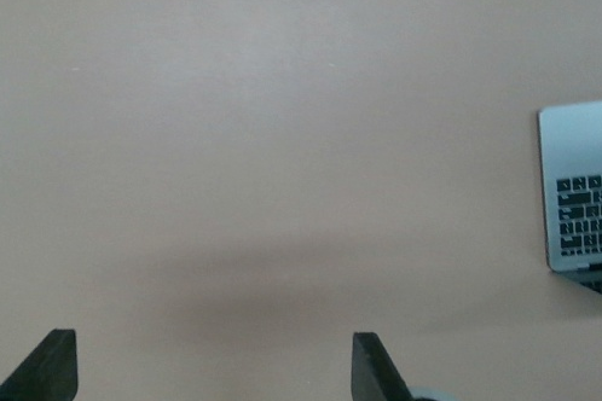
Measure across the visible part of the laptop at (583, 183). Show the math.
Real span ≈ 22.7 cm
Edge pixels: (583, 103), (583, 283)
Span in the image = 283 - 103 = 180 px
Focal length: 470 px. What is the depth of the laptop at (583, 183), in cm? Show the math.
Depth = focal length · real span / span in the image = 470 · 22.7 / 180 = 59.3 cm
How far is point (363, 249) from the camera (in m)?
0.604
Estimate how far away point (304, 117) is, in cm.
59.4
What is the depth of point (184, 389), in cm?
62.7
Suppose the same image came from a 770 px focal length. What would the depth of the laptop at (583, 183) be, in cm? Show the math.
Depth = focal length · real span / span in the image = 770 · 22.7 / 180 = 97.1 cm
